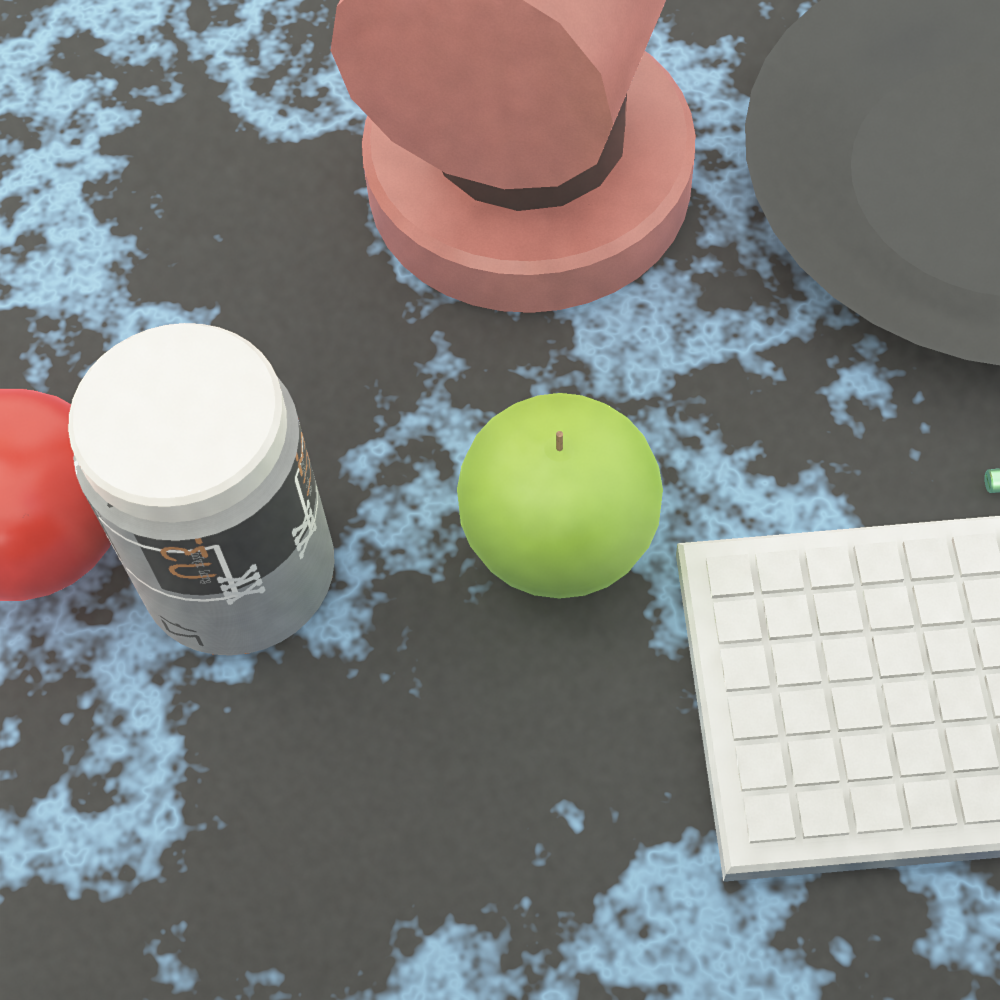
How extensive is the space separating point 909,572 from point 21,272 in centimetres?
40.1

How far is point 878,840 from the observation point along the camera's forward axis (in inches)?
22.39

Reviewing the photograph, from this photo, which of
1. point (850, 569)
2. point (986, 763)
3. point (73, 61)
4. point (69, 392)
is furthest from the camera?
point (73, 61)

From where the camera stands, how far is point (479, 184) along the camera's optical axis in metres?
0.672

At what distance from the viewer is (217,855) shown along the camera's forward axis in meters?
0.588

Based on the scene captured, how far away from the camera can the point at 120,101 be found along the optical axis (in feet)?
2.495

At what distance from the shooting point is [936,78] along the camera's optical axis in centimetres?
74.6

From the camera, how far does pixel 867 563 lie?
61.6cm

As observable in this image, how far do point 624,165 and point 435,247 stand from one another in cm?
8.9

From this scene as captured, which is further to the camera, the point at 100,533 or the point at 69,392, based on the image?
the point at 69,392

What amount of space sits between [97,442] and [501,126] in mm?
195

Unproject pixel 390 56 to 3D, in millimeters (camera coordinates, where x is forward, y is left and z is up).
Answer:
(594, 40, 163)

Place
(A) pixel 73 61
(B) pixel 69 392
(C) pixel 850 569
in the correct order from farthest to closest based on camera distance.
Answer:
(A) pixel 73 61 > (B) pixel 69 392 > (C) pixel 850 569

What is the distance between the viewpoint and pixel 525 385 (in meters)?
0.679

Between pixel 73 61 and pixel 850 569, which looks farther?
pixel 73 61

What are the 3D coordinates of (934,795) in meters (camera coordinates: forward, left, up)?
(0.573, -0.154, -0.104)

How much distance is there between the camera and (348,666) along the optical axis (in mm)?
622

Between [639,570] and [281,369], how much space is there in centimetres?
17.6

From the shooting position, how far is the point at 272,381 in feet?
1.763

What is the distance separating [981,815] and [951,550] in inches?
4.15

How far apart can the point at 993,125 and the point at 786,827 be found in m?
0.349

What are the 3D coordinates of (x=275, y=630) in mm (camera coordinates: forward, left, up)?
(611, 85, -49)
